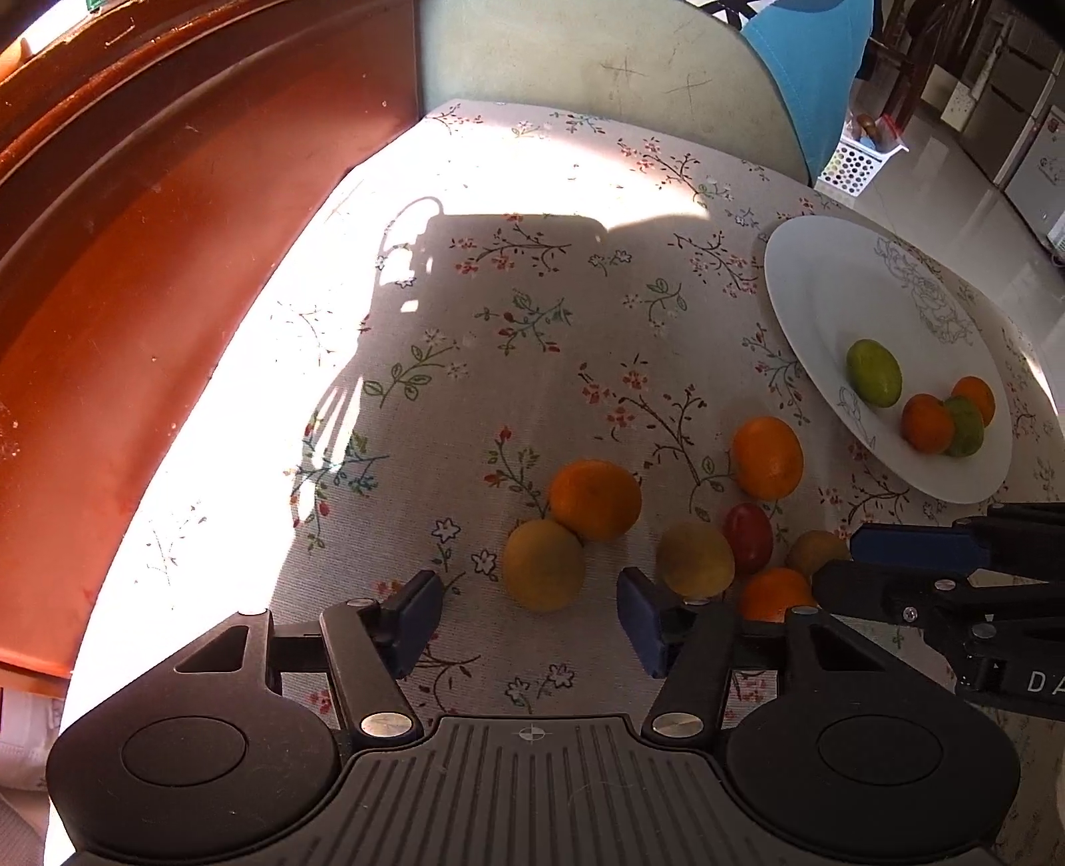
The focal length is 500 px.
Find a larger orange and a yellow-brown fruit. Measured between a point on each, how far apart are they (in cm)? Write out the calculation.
Larger orange: pixel (767, 458), depth ≈ 17.1 cm
Yellow-brown fruit: pixel (544, 565), depth ≈ 15.3 cm
Difference in the image plane ≈ 9.0 cm
Depth difference = 17.1 - 15.3 = 1.8 cm
Straight-line distance = sqrt(difference in the image plane^2 + depth difference^2) = sqrt(9.0^2 + 1.8^2) = 9.2 cm
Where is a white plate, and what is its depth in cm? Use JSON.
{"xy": [818, 280], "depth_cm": 24.6}
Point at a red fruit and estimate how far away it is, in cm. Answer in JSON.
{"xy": [748, 537], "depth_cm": 16.9}
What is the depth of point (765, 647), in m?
0.087
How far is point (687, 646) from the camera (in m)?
0.087
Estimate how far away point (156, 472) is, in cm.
17.3
